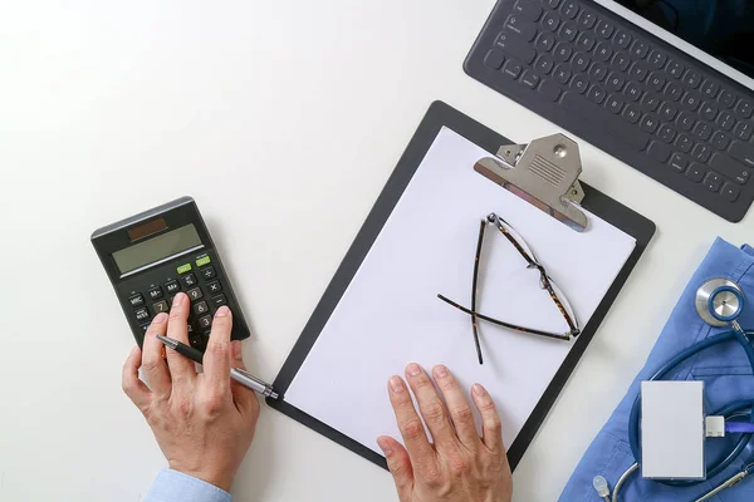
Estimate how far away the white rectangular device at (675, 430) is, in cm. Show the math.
Endpoints: (672, 380), (672, 479)
Physical span ≈ 10.7 cm
Apparent span = 479 - 380 = 99 px
Focal length ≈ 610 px
Distance = focal length * physical span / apparent span = 610 * 10.7 / 99 = 65.9 cm
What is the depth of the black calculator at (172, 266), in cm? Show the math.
Endpoints: (140, 212), (200, 349)
Physical span ≈ 16.3 cm
Apparent span = sqrt((200 - 140)^2 + (349 - 212)^2) = 150 px
Distance = focal length * physical span / apparent span = 610 * 16.3 / 150 = 66.3 cm
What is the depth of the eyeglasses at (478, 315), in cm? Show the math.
Endpoints: (489, 213), (569, 340)
Physical span ≈ 16.6 cm
Apparent span = sqrt((569 - 489)^2 + (340 - 213)^2) = 150 px
Distance = focal length * physical span / apparent span = 610 * 16.6 / 150 = 67.5 cm
